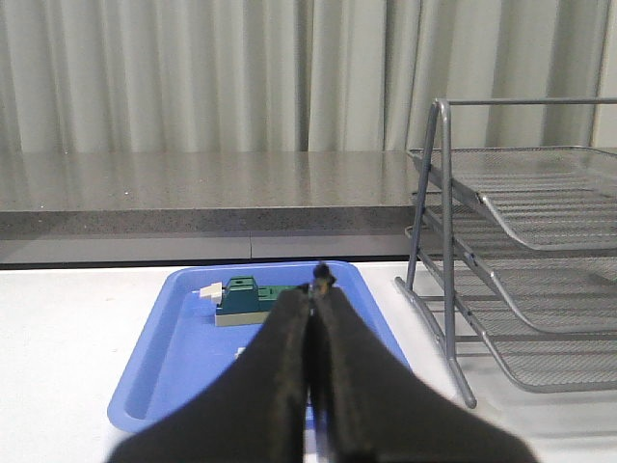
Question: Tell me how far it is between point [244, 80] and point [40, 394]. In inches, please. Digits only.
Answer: 38.3

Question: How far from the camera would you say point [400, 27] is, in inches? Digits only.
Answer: 49.1

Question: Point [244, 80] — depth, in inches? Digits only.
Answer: 50.0

